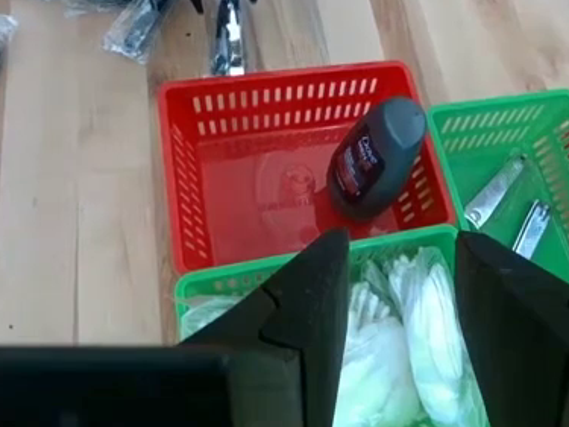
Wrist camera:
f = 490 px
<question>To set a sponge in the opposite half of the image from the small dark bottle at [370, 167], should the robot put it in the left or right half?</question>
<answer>Left.</answer>
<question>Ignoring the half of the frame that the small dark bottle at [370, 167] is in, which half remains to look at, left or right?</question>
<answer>Left.</answer>
